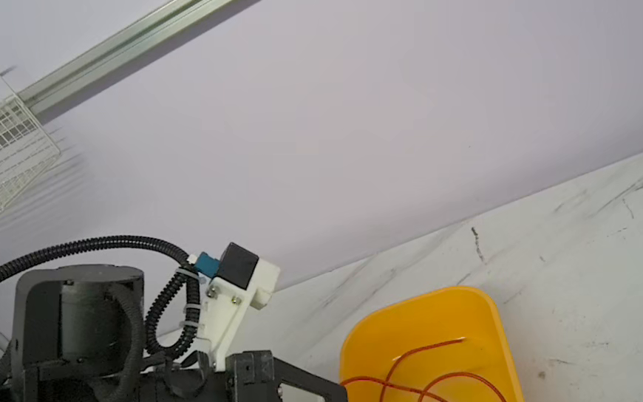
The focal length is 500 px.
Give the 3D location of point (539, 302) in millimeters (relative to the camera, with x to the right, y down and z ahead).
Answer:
(234, 103, 520)

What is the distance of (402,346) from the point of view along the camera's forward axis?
1.761 feet

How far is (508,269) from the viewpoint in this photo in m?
0.581

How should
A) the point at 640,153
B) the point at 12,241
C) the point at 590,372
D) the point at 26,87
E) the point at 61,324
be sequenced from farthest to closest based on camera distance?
the point at 12,241, the point at 26,87, the point at 640,153, the point at 590,372, the point at 61,324

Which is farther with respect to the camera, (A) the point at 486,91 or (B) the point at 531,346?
(A) the point at 486,91

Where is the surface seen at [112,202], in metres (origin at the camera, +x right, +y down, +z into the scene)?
(-0.311, 0.005, 0.759)

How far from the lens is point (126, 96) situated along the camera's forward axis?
67.4 cm

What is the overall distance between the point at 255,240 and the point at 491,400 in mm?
431

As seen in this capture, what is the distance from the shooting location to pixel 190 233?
2.544 feet

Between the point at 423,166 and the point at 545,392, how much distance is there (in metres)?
0.334

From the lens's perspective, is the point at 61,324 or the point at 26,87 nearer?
the point at 61,324

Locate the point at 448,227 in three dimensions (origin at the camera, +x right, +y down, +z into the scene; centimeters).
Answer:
(18.1, 3.7, 69.7)

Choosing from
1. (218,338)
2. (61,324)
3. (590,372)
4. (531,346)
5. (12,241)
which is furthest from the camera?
(12,241)

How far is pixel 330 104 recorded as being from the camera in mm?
659

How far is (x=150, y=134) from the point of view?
2.292 ft

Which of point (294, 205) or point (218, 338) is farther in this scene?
point (294, 205)

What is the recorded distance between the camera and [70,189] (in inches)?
29.64

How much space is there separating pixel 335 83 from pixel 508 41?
8.32 inches

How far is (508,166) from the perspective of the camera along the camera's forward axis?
0.681m

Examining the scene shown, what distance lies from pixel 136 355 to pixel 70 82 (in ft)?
1.528

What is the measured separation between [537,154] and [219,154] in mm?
432

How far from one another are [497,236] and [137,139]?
498 millimetres

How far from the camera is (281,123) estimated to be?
67.6 cm
